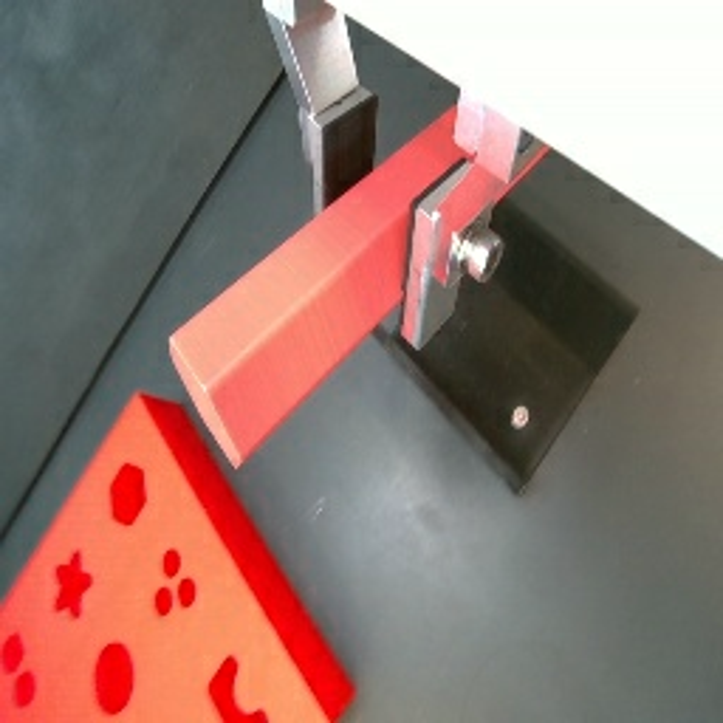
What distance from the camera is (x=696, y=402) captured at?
0.864 ft

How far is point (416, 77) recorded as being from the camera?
36.0cm

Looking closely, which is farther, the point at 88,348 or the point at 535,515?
the point at 88,348

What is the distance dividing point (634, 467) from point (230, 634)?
267 mm

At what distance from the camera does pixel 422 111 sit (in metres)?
0.354

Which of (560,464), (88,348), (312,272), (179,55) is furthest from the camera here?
(88,348)

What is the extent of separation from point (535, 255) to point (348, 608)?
0.723 feet

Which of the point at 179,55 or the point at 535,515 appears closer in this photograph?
the point at 535,515

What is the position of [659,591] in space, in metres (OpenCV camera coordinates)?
(0.179, 0.099, 0.255)

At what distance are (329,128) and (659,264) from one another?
25.1 cm

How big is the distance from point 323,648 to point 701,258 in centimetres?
31.3

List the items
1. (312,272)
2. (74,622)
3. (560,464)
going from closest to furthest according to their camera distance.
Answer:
(312,272), (560,464), (74,622)

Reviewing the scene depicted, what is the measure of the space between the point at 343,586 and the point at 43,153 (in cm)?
35.6

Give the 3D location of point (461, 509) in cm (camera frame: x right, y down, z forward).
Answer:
(7.4, 7.4, 29.9)

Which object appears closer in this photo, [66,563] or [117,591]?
[117,591]

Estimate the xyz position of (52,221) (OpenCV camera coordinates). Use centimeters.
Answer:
(-25.9, -9.2, 37.7)

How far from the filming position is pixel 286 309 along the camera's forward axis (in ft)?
0.380

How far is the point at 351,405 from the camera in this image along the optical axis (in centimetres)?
33.6

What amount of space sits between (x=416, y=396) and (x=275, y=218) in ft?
0.567

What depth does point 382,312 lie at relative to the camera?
0.140 metres

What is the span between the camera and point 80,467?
418 mm

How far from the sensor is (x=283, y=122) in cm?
39.8

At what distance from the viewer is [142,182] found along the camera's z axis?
0.389 metres
